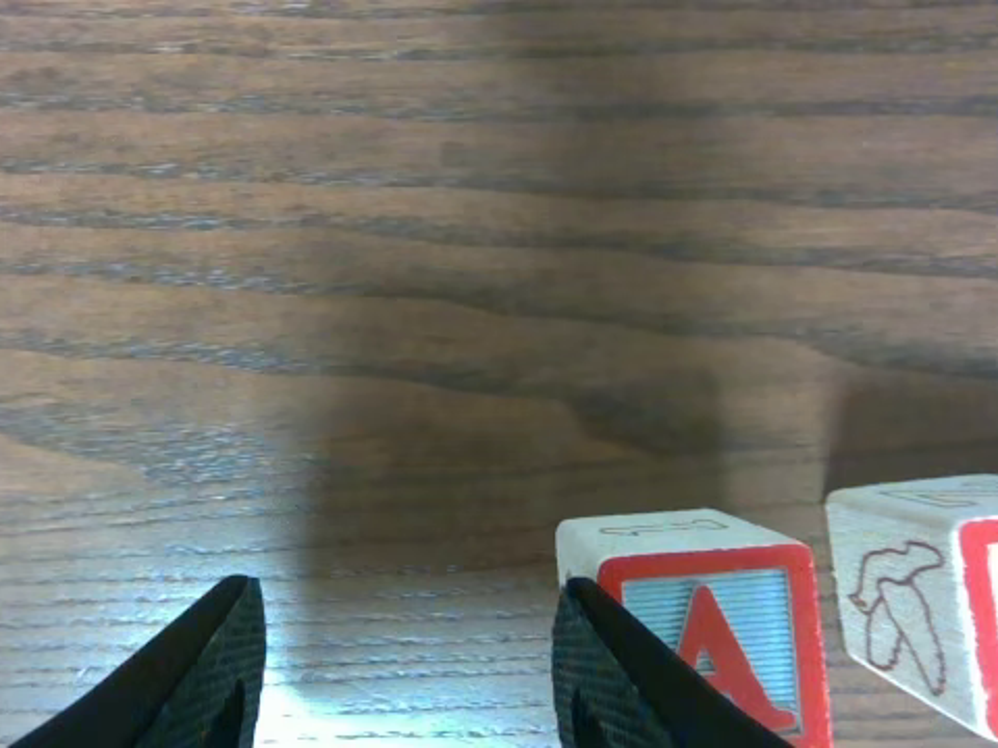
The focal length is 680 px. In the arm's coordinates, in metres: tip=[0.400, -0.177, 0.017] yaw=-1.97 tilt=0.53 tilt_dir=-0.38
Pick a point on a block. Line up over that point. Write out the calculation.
Block: at (944, 541)
Going straight down, the gripper lands at: (398, 572)
Offset right in the picture ≈ 0.075 m
Offset up in the picture ≈ 0.011 m
Picture right, in the arm's axes = (cos(yaw), sin(yaw)) = (cos(-1.97), sin(-1.97)) = (-0.389, -0.921)
Picture up, in the arm's axes = (-sin(yaw), cos(yaw)) = (0.921, -0.389)
Move = offset right · picture right + offset up · picture up = 0.075 · (-0.389, -0.921) + 0.011 · (0.921, -0.389) = (-0.019, -0.073) m
Target = tip + move = (0.400, -0.177) + (-0.019, -0.073) = (0.381, -0.250) m
Length of the move = √((-0.019)² + (-0.073)²) = 0.075 m
Lined up to begin with (within 0.02 m)? 0.075 ≥ 0.02, so no
